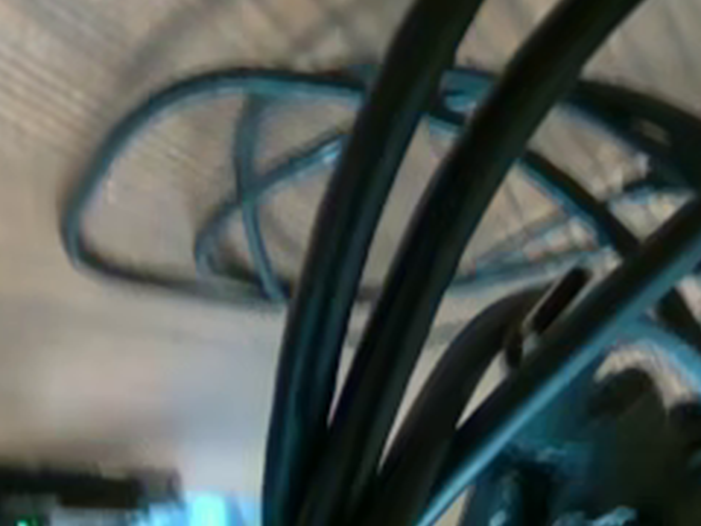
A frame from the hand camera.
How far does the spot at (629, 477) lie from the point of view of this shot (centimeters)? approximately 12.9cm
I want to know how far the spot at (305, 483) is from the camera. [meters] approximately 0.090m
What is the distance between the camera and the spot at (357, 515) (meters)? approximately 0.089m
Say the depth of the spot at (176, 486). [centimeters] approximately 65.5cm
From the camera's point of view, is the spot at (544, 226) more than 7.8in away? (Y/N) Y
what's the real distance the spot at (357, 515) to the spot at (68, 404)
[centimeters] approximately 35.0cm
